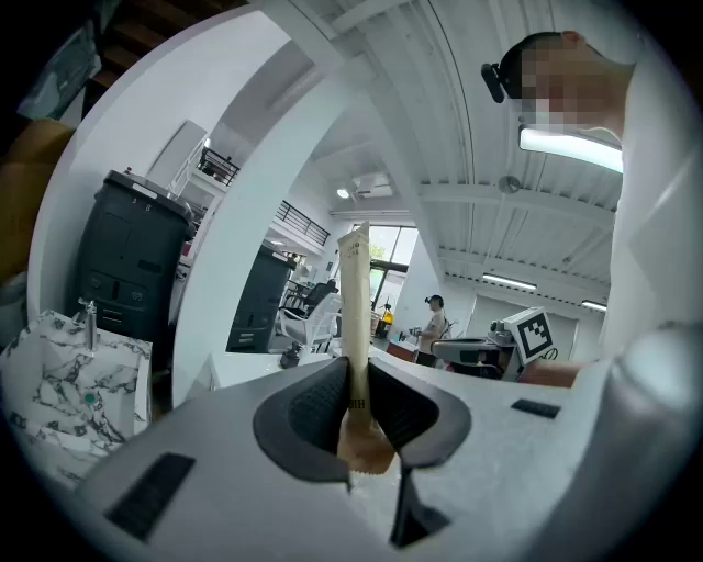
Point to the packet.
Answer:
(354, 291)

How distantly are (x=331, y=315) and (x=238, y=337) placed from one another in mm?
938

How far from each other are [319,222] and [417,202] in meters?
6.095

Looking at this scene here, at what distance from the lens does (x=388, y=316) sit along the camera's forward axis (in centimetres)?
560.4

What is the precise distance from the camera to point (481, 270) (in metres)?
3.474

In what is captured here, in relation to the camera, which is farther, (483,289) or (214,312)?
(483,289)

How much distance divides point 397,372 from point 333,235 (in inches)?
314.00

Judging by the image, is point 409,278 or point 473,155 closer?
point 473,155

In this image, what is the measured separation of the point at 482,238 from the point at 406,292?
10.901 ft

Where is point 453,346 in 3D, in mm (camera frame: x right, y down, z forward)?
(158, 110, 234)

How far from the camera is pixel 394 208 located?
5830mm

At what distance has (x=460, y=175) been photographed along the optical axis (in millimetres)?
1533

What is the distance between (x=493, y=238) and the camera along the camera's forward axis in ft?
6.906

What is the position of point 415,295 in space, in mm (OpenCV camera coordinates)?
(2034, 591, 5334)

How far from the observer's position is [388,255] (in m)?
6.477

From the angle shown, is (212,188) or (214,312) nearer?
(214,312)

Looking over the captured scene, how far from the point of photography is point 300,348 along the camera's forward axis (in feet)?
2.641

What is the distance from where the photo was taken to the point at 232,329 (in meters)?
0.843
